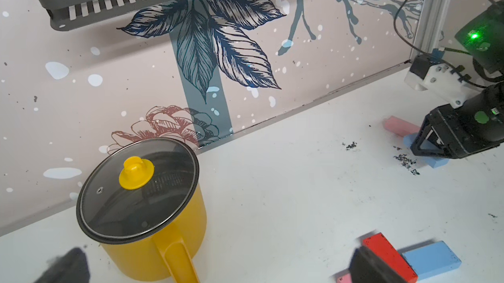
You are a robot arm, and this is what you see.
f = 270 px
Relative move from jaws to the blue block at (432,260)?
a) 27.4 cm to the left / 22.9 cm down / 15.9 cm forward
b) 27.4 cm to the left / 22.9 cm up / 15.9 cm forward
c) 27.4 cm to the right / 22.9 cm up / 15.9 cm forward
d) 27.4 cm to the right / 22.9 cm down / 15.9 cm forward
d
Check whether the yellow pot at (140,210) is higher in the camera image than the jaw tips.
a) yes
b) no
a
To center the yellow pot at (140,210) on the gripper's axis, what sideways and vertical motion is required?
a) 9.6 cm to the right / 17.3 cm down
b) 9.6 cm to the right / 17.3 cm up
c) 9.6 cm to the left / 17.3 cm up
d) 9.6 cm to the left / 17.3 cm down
d
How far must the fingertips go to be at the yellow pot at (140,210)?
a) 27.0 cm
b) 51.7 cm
a
